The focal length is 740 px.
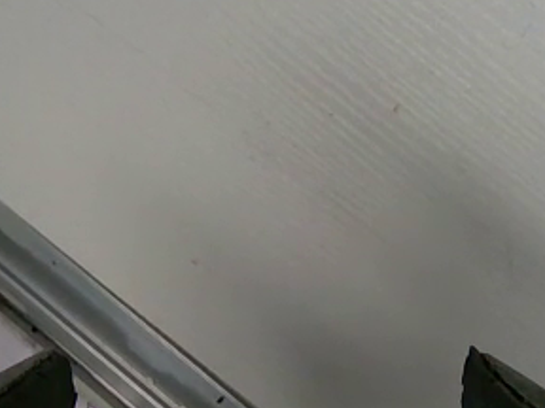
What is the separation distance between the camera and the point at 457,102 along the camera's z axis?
25.5 centimetres

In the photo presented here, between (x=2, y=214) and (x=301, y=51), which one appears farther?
(x=2, y=214)

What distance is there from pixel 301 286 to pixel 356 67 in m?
0.09

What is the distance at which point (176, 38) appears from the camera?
0.938ft

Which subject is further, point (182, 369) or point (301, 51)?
point (182, 369)

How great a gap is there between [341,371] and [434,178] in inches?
3.35

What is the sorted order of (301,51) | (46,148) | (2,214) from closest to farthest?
1. (301,51)
2. (46,148)
3. (2,214)

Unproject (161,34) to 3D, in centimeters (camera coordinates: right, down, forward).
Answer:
(-4.1, -6.3, 28.8)

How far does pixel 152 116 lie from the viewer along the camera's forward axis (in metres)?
0.30

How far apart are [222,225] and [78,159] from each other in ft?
0.22

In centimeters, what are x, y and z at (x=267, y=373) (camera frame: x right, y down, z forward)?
(-0.2, 7.0, 30.0)

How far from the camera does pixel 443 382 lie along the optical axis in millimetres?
275

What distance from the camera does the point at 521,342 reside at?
0.26 metres

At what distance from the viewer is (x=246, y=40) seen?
277 millimetres

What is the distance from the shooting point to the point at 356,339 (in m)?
0.28

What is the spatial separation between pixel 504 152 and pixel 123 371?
0.20 meters

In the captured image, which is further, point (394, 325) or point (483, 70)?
point (394, 325)

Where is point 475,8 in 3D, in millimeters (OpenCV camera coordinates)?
(67, -64, 248)

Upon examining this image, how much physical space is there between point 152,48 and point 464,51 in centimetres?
11.6

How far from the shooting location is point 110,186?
0.31 m

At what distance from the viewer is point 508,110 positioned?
9.83 inches

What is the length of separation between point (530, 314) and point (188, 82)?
0.502 feet

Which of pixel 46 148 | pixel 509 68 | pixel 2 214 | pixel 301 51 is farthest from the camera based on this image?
pixel 2 214
